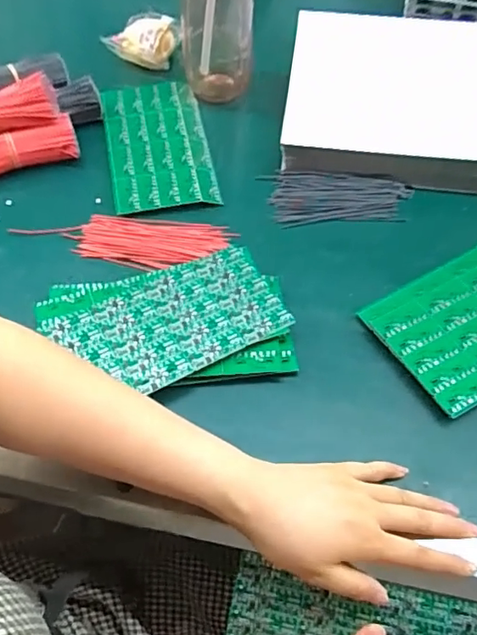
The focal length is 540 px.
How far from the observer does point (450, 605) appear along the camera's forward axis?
0.337 m

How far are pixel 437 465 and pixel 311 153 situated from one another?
32.8 cm

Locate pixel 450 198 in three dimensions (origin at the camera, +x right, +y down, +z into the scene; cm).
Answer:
(21.1, -11.2, 57.3)

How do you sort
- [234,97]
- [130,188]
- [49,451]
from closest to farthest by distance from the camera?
[49,451] < [130,188] < [234,97]

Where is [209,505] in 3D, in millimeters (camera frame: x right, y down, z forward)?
(-18, 120, 325)

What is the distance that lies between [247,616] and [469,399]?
9.28 inches

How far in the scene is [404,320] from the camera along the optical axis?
1.521ft

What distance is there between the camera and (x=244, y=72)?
669 mm

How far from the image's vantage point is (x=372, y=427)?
1.372ft

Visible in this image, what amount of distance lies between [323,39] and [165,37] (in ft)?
0.610

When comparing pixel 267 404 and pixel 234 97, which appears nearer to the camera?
pixel 267 404

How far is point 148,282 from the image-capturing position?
0.477 metres

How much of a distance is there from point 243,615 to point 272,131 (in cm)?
48.3

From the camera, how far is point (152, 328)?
1.469 feet

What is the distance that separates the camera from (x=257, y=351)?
445 millimetres

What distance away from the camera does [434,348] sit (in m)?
0.447

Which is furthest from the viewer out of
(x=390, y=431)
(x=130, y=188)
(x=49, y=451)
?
(x=130, y=188)

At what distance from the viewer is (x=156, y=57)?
0.681m

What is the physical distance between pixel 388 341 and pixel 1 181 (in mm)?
416

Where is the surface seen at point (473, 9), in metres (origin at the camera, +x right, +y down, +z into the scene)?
(0.276, -0.352, 0.718)

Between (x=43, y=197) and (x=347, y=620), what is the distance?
18.85 inches

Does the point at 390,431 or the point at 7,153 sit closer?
the point at 390,431

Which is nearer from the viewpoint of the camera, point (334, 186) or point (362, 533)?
point (362, 533)
